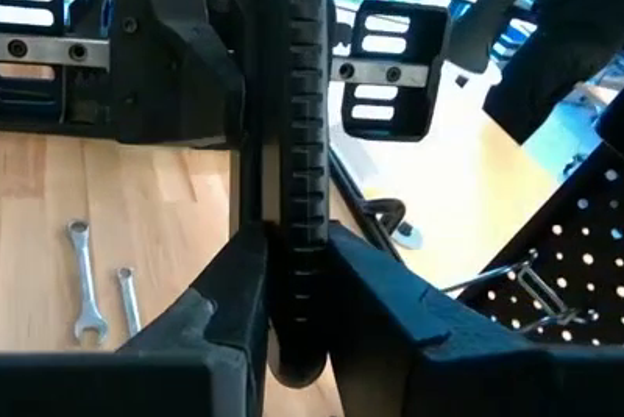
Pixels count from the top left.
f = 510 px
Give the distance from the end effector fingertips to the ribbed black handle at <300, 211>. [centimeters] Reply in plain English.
Distance from the fingertips to the ribbed black handle at <300, 211>: 1.5 cm.
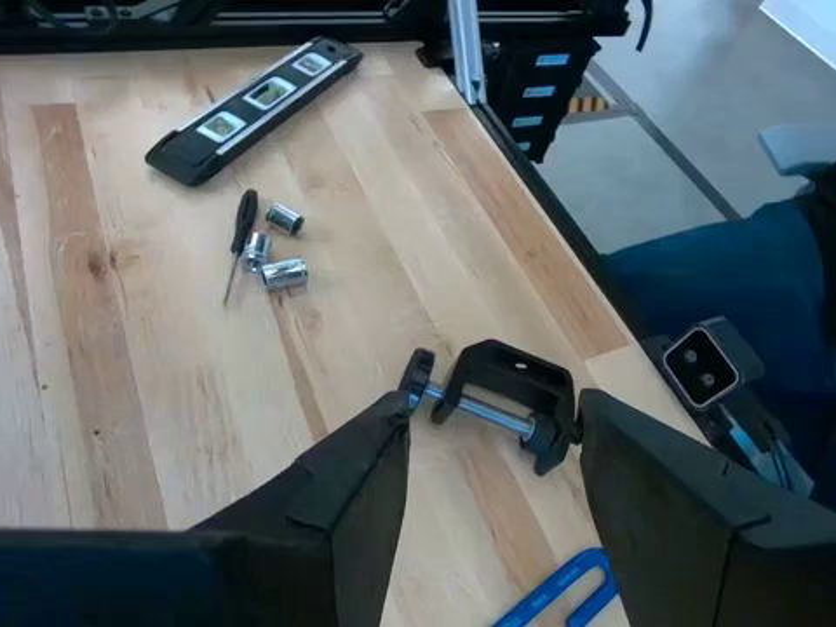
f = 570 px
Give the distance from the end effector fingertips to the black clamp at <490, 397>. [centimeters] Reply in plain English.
Distance from the fingertips to the black clamp at <490, 397>: 24.3 cm.
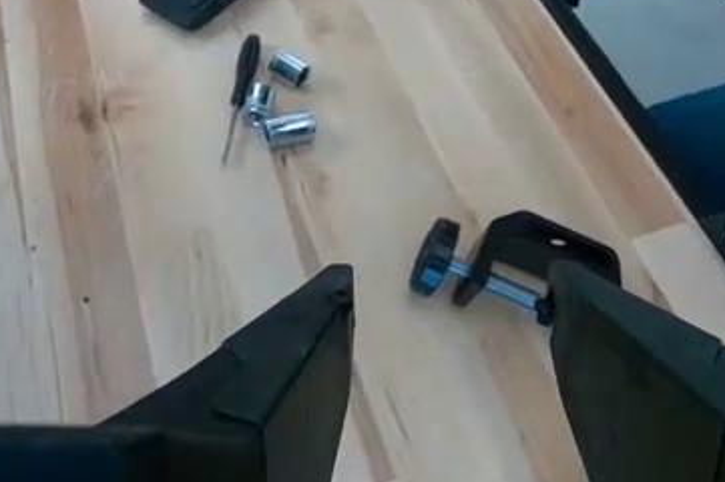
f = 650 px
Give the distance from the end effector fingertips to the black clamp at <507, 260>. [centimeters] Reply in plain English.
Distance from the fingertips to the black clamp at <507, 260>: 22.6 cm.
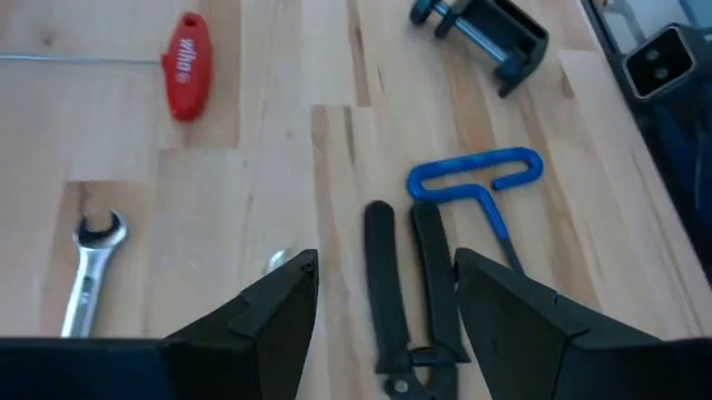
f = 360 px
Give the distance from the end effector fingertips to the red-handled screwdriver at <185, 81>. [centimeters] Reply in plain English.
Distance from the fingertips to the red-handled screwdriver at <185, 81>: 17.2 cm.
